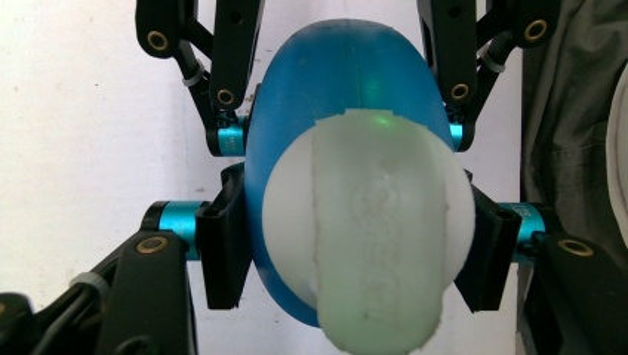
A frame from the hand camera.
> What's the 3D distance the point at 48,258 to the point at 144,278, in mm?
~318 mm
> whats closer to the camera the point at 206,261 or the point at 171,141
the point at 206,261
> Compared with the point at 48,258, is the point at 168,37 closer to the camera?
yes
> What's the camera's distance to the point at 486,124, in mm?
~285 mm
